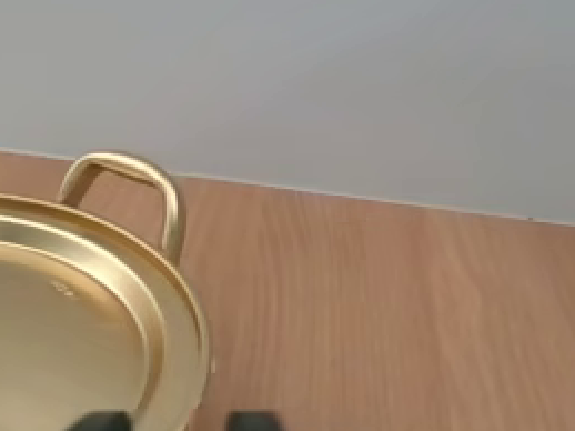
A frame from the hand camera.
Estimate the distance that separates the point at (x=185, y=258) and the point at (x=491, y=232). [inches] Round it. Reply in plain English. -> Roughly 7 inches.
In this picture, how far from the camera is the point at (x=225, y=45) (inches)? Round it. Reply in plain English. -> Around 18 inches.
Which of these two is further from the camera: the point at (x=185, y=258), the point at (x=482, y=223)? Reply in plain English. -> The point at (x=482, y=223).
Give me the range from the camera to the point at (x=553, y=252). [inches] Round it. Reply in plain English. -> It's 19 inches away.
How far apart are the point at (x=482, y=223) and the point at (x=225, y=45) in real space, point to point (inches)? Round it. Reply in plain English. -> Around 7 inches.
